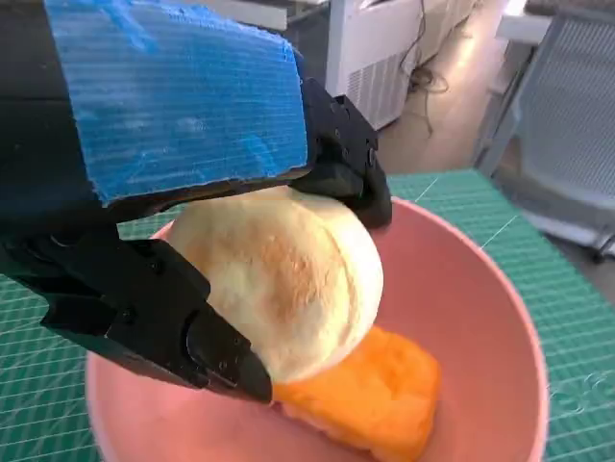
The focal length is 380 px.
Of point 471,377 and point 525,414, the camera is farther from point 471,377.
Of point 405,207 and point 381,58, the camera is farther from point 381,58.
The distance between the camera and point 554,398 comes out to 9.7 inches.
The distance between the lens and point 279,413 is 8.6 inches.
